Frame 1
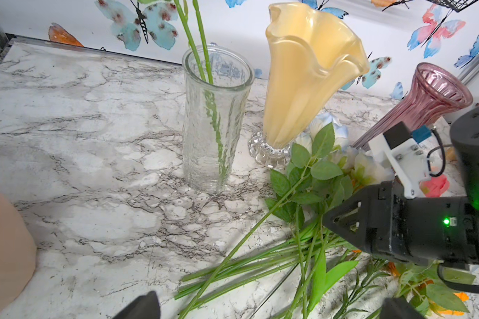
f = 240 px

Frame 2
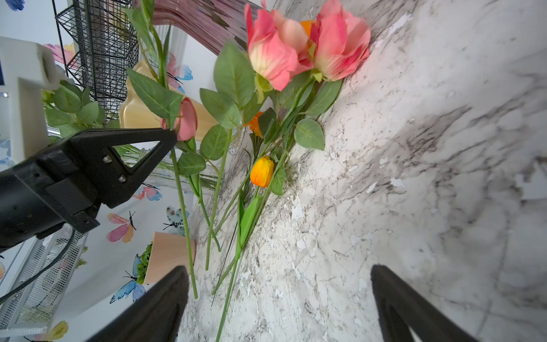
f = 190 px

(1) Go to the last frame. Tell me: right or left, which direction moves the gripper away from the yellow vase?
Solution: right
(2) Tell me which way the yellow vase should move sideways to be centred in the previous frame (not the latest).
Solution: left
